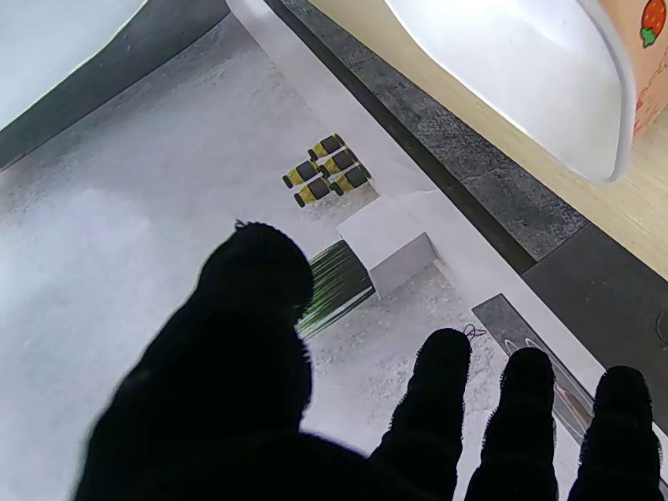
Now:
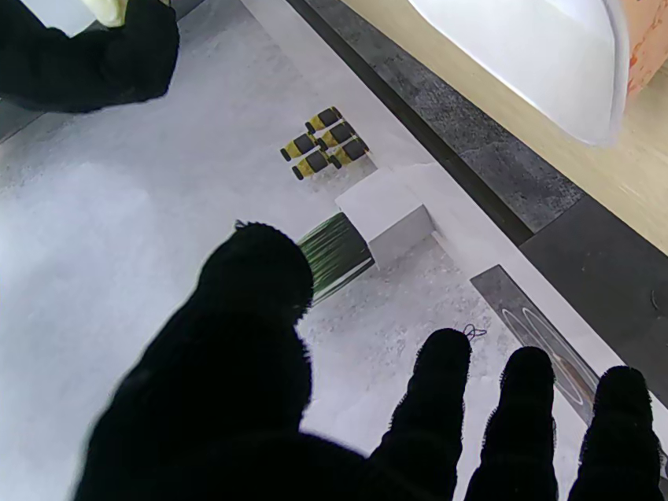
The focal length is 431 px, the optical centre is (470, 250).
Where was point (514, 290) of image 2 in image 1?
[516, 320]
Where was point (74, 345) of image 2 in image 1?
[69, 374]
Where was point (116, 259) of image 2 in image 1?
[115, 286]
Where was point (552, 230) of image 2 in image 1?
[555, 258]
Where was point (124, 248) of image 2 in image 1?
[123, 275]
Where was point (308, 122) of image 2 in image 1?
[310, 149]
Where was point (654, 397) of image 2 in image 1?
[661, 432]
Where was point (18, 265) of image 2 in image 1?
[16, 292]
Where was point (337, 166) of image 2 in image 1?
[339, 193]
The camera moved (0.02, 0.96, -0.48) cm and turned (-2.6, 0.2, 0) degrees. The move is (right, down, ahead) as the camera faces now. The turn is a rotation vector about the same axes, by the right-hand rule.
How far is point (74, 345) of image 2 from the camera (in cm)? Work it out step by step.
In image 1: (69, 374)
Lens distortion: too large to triangulate
Estimated depth ≈ 53.2 cm
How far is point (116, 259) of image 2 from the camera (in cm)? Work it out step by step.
In image 1: (115, 286)
Lens distortion: small
Without the rotation = (115, 286) rotated by (2.6, -0.2, 0) degrees = (113, 266)
Shift in y = 266 − 259 = 7 px, too small to triangulate
Estimated depth ≈ 57.3 cm
